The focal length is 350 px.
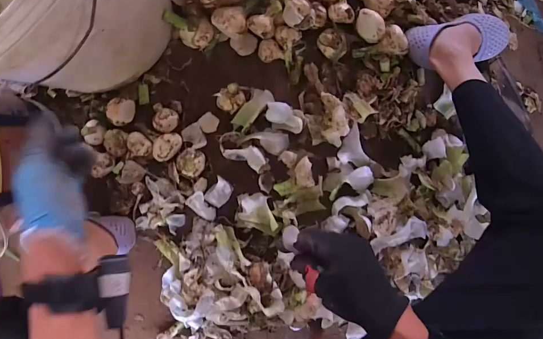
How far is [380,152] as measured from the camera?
58.9cm

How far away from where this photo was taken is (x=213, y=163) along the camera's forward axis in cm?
58.8

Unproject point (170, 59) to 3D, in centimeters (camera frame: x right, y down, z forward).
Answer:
(-16.5, -19.7, 57.2)

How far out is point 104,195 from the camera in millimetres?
579

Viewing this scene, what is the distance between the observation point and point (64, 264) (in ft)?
0.825

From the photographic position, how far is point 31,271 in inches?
9.44

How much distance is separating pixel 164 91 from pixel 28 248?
1.287ft

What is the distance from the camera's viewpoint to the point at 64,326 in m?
0.240

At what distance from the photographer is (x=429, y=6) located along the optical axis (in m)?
0.556

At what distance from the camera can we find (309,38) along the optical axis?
568 mm

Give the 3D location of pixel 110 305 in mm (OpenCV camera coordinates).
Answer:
(-143, 123, 274)

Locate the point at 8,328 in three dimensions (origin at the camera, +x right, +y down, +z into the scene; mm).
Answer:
(-308, 184, 294)

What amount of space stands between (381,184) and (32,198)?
0.524 metres

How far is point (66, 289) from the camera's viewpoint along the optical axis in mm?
247

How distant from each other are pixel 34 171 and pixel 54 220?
56 mm
